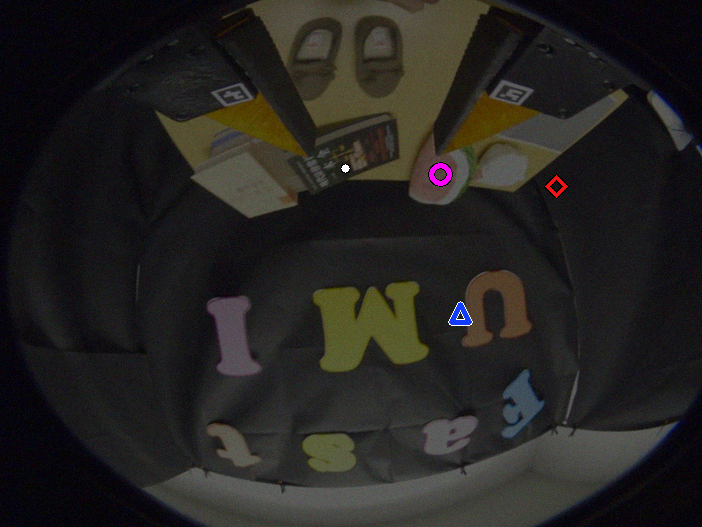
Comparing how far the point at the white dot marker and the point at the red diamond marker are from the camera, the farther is the point at the red diamond marker.
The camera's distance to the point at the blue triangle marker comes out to 808 mm.
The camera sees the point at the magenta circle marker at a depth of 554 mm.
